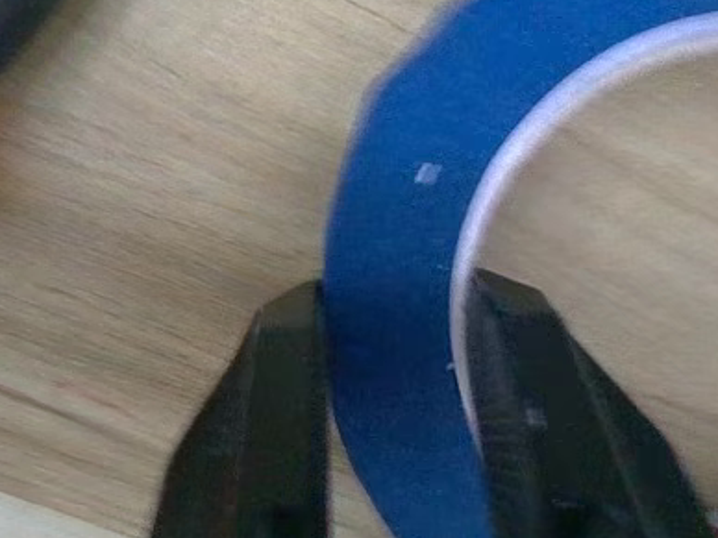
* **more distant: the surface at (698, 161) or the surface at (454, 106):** the surface at (698, 161)
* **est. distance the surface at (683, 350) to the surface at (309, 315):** 71 millimetres
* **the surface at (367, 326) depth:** 97 millimetres
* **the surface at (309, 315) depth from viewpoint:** 87 millimetres
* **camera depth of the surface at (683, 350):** 124 millimetres
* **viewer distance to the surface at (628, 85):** 114 millimetres
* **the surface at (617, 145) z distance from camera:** 115 millimetres
